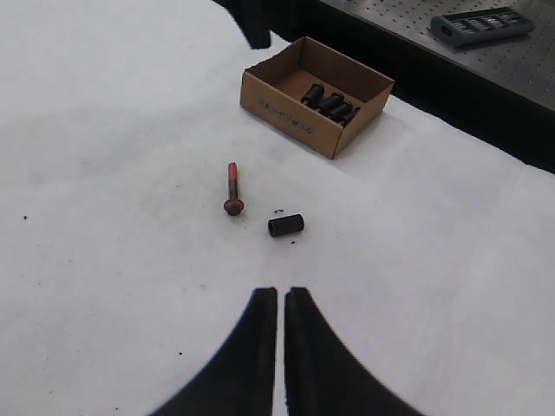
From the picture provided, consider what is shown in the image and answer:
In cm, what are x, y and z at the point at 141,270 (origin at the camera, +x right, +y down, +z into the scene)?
(-12.9, 7.7, 39.2)

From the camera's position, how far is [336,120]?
0.56 metres

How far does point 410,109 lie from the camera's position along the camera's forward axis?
637 mm

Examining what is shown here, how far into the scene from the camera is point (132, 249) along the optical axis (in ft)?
1.33

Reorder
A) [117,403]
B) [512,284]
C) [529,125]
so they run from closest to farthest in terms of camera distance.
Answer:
[117,403], [512,284], [529,125]

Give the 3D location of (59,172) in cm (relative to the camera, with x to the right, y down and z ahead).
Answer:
(-23.7, -1.6, 45.4)

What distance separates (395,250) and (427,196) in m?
0.10

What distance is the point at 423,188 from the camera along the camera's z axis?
524 millimetres

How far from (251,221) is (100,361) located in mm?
189

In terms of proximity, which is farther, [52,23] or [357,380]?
[52,23]

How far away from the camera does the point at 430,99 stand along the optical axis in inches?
27.08

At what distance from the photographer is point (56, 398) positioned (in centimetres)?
31.3

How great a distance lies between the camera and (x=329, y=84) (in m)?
0.65

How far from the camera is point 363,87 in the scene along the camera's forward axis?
2.036 ft

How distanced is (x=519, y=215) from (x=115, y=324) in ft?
1.53

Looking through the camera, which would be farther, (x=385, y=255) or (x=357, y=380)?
(x=385, y=255)

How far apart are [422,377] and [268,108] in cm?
35.3

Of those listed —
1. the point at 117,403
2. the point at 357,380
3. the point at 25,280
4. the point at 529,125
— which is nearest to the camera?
the point at 357,380

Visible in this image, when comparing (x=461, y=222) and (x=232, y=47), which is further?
(x=232, y=47)

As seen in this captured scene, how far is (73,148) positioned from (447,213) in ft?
1.45

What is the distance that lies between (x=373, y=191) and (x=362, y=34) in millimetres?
327

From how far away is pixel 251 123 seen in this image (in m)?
0.56

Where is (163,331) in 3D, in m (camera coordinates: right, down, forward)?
(-0.099, 0.121, 0.357)
